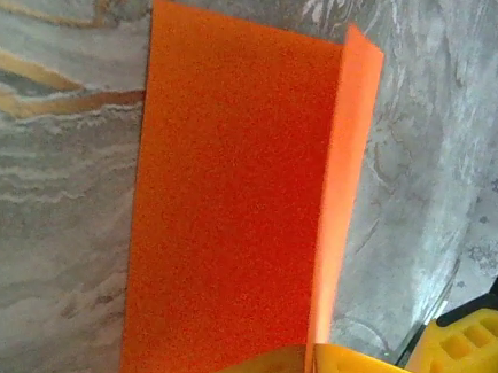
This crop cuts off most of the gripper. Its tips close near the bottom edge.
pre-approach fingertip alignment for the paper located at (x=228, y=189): 0.02 metres left, then 0.04 metres up
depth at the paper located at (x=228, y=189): 0.08 metres
